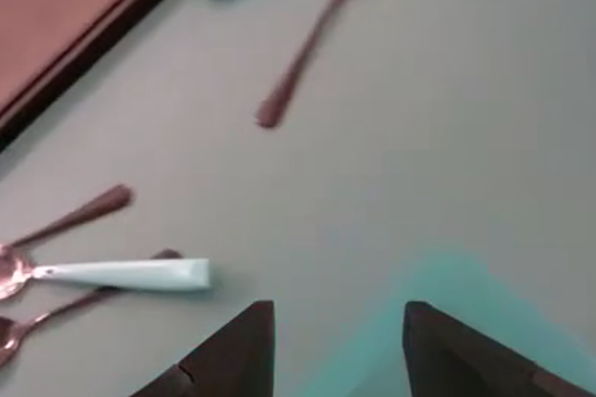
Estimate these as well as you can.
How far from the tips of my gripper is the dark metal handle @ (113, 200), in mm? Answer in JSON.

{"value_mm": 275}

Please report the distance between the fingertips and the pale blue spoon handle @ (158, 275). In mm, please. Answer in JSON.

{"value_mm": 216}

